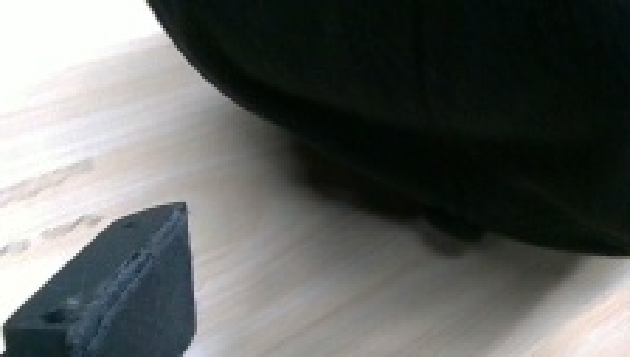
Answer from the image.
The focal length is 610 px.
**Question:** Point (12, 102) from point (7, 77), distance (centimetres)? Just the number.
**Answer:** 2

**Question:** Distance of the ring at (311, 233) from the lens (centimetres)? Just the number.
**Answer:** Ring not found

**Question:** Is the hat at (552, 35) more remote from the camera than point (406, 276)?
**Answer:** Nope

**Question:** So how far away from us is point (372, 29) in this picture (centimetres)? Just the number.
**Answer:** 12

